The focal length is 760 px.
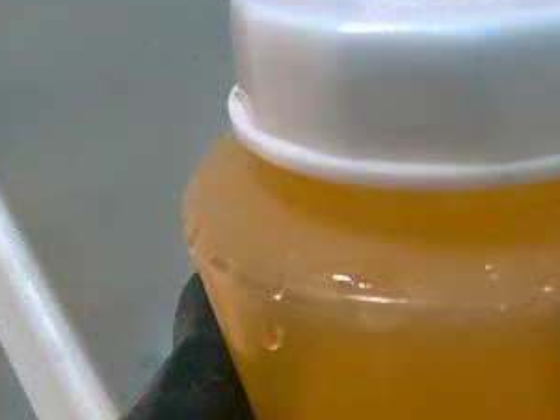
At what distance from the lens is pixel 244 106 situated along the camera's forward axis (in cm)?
6.6

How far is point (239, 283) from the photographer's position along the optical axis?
0.199 feet

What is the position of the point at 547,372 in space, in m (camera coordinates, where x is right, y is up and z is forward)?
(0.021, -0.012, 0.055)

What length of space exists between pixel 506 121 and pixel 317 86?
0.014 meters

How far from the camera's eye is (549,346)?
2.13 inches

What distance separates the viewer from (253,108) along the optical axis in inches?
2.50

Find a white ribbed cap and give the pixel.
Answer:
[449, 69]

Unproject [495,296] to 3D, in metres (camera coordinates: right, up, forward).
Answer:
(0.016, -0.006, 0.053)

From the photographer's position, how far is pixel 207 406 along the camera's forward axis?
2.51 inches

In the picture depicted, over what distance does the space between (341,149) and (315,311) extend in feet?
0.041

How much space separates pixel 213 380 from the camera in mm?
66

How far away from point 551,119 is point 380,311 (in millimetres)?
20

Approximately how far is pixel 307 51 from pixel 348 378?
2.5cm

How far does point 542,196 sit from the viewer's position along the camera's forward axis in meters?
0.059

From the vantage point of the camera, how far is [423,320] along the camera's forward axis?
2.11 inches
